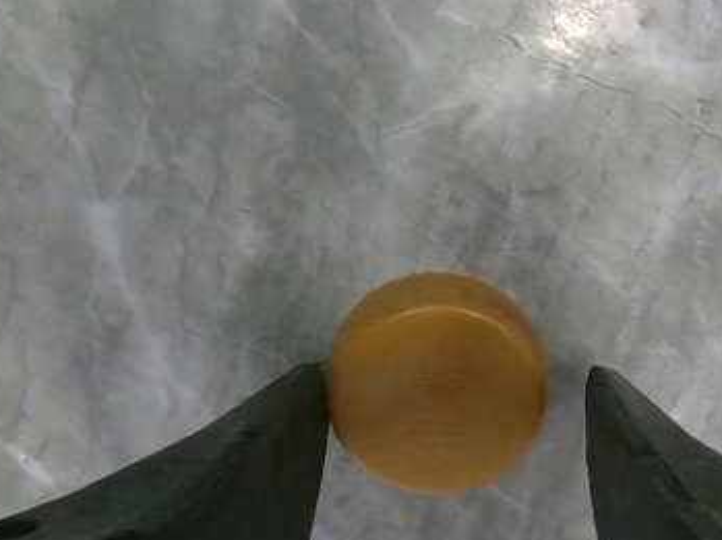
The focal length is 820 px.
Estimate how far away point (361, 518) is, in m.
0.17
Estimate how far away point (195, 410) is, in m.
0.15
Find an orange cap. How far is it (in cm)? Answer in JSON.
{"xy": [435, 377], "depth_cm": 14.2}
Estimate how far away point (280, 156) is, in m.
0.14
